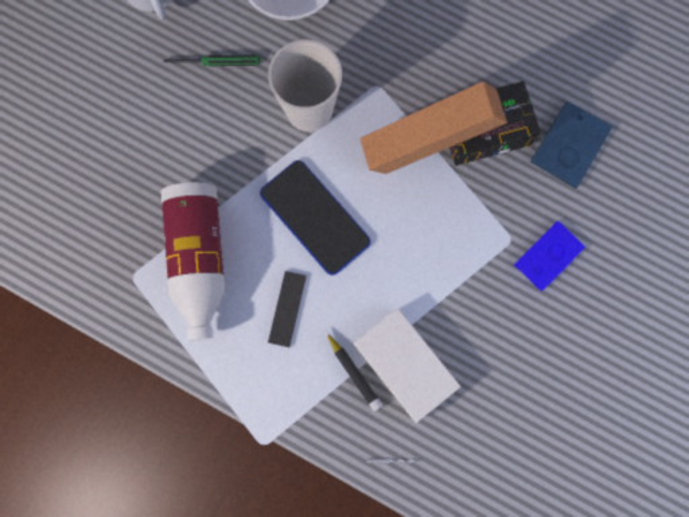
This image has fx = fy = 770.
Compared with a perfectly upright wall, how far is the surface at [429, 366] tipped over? 90°
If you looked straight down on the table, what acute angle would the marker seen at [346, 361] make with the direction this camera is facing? 35°
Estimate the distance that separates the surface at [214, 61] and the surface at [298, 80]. 115mm
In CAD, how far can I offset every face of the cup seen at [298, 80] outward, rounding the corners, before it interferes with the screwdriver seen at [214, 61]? 57mm
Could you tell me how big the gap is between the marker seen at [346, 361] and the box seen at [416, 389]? 13mm
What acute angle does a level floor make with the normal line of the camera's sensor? 80°
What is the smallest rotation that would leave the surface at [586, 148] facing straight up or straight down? 1°
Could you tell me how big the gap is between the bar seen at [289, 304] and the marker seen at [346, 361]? 37mm
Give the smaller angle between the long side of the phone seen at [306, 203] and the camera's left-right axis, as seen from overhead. 49°
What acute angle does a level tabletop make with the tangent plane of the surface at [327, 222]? 0°
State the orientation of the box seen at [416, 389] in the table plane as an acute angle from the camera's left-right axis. 52°
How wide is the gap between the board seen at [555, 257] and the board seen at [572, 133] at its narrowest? 50mm
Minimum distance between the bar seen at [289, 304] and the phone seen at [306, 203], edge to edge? 21mm
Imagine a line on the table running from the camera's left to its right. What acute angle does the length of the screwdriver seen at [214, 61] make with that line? 0°
